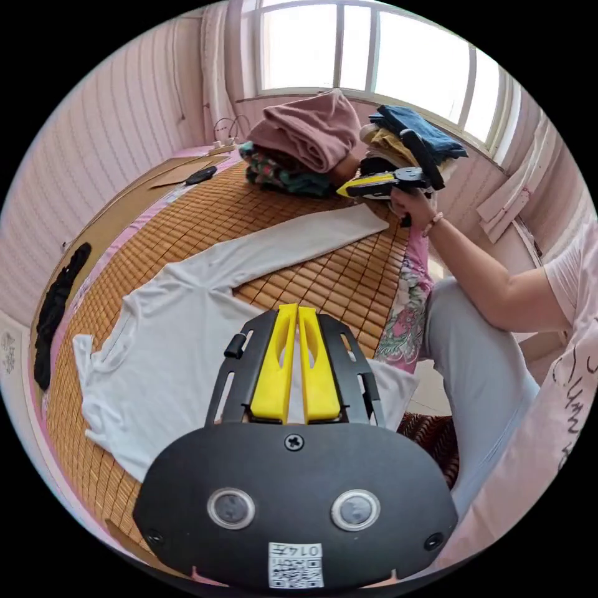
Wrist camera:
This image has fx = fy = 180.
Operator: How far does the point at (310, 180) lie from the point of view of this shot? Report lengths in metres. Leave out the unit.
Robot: 0.54
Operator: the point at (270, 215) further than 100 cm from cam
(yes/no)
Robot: No
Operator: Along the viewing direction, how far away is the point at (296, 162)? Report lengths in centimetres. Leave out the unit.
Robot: 49
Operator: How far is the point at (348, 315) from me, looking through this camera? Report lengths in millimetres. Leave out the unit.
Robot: 370
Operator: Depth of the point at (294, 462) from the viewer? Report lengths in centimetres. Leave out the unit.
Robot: 4
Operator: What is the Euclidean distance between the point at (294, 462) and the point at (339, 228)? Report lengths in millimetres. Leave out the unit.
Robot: 547
